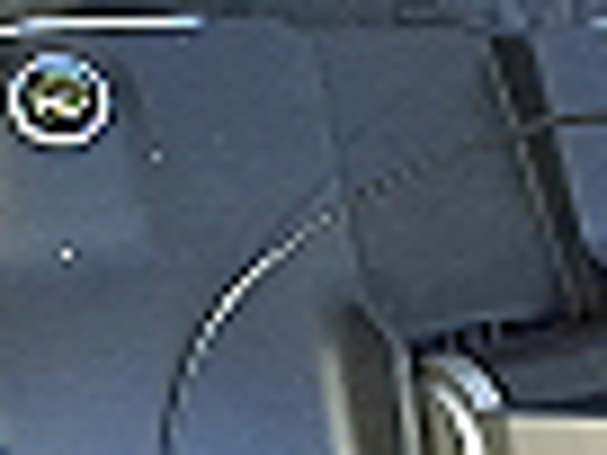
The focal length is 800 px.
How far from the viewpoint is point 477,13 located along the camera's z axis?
3.139ft

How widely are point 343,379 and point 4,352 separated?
0.192 meters

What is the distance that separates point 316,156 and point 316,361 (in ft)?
0.452

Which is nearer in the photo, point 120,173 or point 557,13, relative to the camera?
point 120,173

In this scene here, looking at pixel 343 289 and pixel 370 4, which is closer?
pixel 343 289

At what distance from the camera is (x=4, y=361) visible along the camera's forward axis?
446mm

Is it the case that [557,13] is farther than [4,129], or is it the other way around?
[557,13]

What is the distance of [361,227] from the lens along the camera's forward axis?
1.877 ft

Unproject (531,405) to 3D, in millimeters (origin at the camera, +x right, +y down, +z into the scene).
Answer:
(118, 93, 408)

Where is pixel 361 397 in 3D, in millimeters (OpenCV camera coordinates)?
(36, 103, 490)

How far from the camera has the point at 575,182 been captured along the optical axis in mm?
615

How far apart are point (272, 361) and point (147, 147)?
15.2 cm

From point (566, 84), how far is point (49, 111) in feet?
1.320

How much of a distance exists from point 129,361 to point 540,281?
0.316 metres

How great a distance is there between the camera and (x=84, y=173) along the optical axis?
1.590 feet

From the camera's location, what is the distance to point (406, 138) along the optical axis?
0.615 metres

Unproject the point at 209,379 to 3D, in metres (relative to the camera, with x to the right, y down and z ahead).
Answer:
(-0.053, 0.088, 0.477)

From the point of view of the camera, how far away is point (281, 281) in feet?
1.667

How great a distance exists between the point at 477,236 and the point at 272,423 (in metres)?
0.223

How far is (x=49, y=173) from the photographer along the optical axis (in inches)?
18.81

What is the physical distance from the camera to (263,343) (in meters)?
0.493
